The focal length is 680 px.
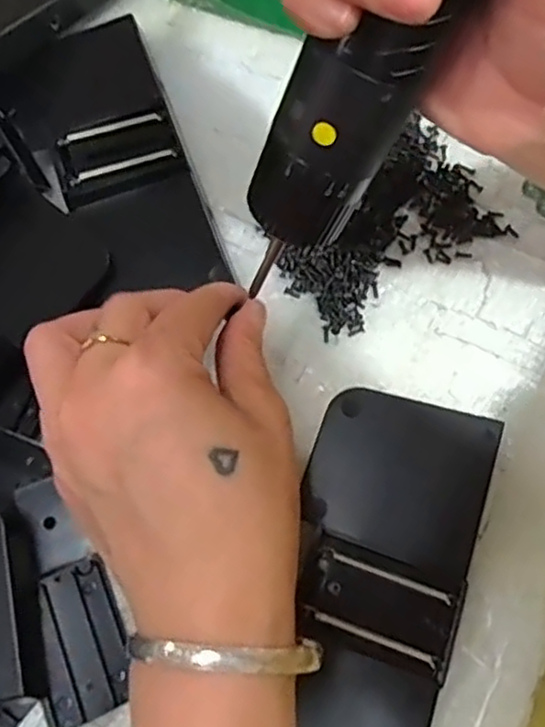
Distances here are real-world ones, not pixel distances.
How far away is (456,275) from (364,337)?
54mm

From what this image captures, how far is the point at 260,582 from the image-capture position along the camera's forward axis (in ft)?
0.630

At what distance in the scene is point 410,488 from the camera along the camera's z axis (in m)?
0.276

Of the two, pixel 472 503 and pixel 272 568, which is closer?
pixel 272 568

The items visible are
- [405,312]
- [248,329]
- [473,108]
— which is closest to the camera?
[473,108]

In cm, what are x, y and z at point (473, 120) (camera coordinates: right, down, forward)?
(5.6, -6.7, 18.3)

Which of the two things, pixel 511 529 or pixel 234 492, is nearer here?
pixel 234 492

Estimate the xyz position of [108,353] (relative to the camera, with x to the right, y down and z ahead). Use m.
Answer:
(-0.051, -0.003, 0.217)

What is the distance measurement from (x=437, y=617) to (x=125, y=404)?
14.5cm

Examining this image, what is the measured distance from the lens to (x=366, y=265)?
32.5cm

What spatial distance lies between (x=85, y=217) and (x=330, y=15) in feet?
0.631

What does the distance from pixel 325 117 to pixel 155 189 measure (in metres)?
0.159

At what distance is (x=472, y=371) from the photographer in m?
0.308

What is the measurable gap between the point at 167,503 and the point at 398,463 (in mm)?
117

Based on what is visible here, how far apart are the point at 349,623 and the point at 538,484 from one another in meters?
0.103

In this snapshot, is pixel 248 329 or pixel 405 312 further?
pixel 405 312

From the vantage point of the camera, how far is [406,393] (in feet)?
1.011

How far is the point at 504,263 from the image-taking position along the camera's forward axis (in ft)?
1.053

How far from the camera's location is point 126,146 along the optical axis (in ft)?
1.052

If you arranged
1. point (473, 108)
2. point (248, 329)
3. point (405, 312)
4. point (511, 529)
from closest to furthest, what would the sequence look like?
point (473, 108) < point (248, 329) < point (511, 529) < point (405, 312)

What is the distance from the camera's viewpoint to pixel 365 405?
28.8cm

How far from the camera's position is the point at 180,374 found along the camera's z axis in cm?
19.9

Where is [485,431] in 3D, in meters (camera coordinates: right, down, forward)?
(0.088, 0.028, 0.282)
